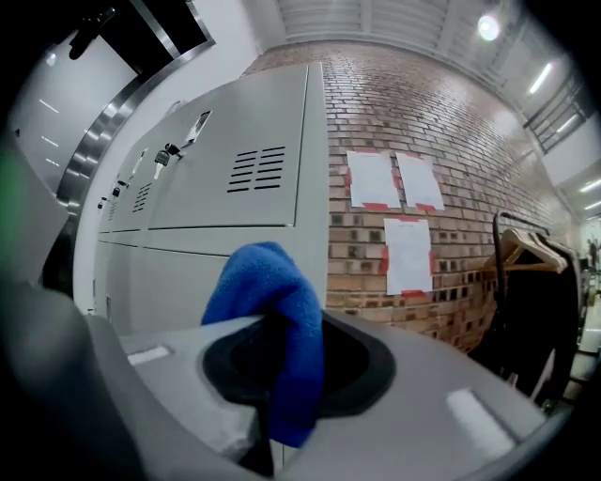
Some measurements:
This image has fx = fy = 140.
Point <429, 189> or point <356, 139>: which one is farther away from the camera? Format: JSON
Answer:
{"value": "point <356, 139>"}
Report the depth value at point <221, 238>. Give it in mm. Format: JSON
Answer:
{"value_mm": 140}
Tell me the distance between the camera and point <317, 294>. Give it in mm. Format: JSON
Answer:
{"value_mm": 115}
Estimate the camera's range to point <342, 196>. Give it in mm. Format: JSON
Answer:
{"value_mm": 573}
Find the distance between point <377, 139> and the camera. Give it in mm. Format: JSON
Answer:
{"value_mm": 610}
how far is point <342, 196> from point <377, 139> in real life
Give it in mm. Format: JSON
Answer:
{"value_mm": 421}
I want to know how far point <317, 294> is from point <221, 238>. Give it in mm. Format: JSON
Answer:
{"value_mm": 113}
